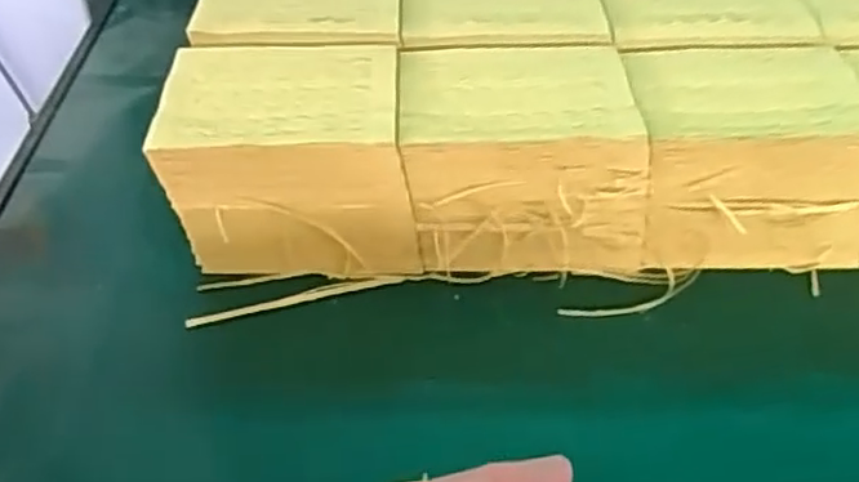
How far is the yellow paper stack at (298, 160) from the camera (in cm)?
61.0
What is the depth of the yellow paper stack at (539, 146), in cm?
62.0
